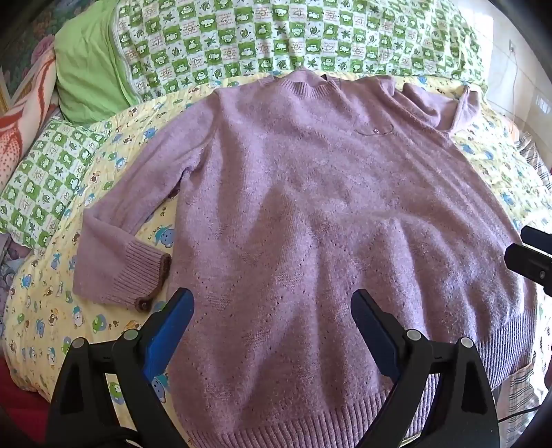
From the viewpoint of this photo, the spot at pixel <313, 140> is 27.0 cm away.
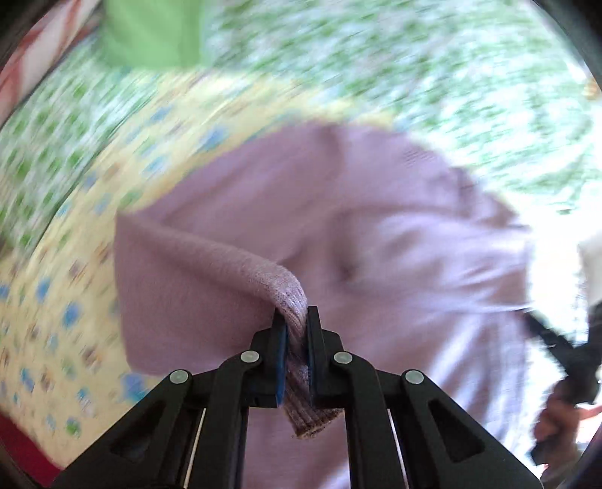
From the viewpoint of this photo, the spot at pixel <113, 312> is 20.3 cm away.
